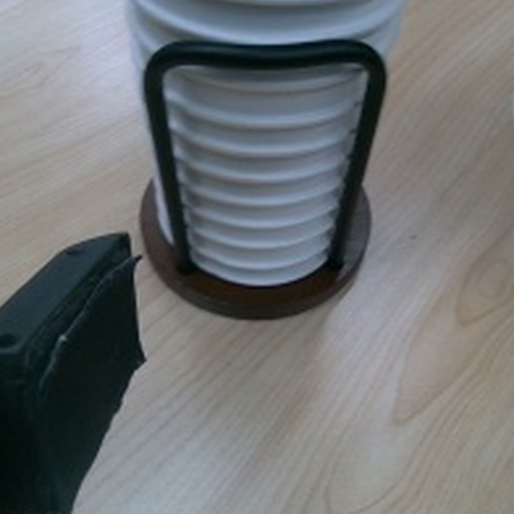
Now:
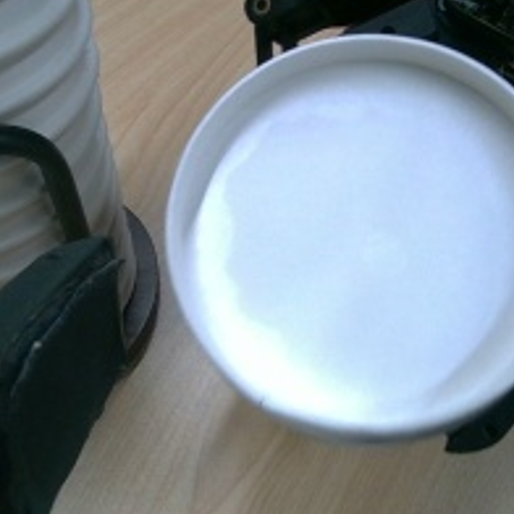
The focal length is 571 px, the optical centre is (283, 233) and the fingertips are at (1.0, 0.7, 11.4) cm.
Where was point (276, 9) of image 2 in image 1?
out of view
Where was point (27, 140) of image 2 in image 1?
[370, 55]
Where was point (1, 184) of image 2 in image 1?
[332, 93]
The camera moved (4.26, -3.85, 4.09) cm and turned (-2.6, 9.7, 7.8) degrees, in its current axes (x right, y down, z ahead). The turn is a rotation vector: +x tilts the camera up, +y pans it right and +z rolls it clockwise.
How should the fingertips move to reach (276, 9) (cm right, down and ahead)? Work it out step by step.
In image 1: out of view, so can't triangulate
Estimated depth: about 14.0 cm
Right of the camera = (x - centre x) * depth / focal length = (276 - 283) * 14.0 / 571 = -0.2 cm
Down from the camera = (y - centre y) * depth / focal length = (9 - 233) * 14.0 / 571 = -5.5 cm
From the fingertips = (right, down, depth) - fingertips = (-0.2, -5.5, 14.0) - (1.0, 0.7, 11.4) = (-1.2, -6.2, 2.6) cm
Between the fingers? no
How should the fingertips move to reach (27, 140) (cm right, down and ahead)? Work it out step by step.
In image 1: (370, 55)
Lens distortion: small
With the camera's turn undone = (370, 55) rotated by (2.6, -9.7, -7.8) degrees = (247, 24)
Disparity in x = 247 - 27 = 220 px
Pixels from centre = 247 - 283 = -36 px
Depth = (focal length * move right - pixels from centre * move ahead) / disparity = (571 * 4.26 - (-36) * 4.09) / 220 = (2432.46 - (-147.24)) / 220 = 2579.7 / 220 = 11.7 cm
Right of the camera = (x - centre x) * depth / focal length = (27 - 283) * 11.7 / 571 = -5.2 cm
Down from the camera = (y - centre y) * depth / focal length = (140 - 233) * 11.7 / 571 = -1.9 cm
From the fingertips = (right, down, depth) - fingertips = (-5.2, -1.9, 11.7) - (1.0, 0.7, 11.4) = (-6.2, -2.6, 0.3) cm
Between the fingers? no
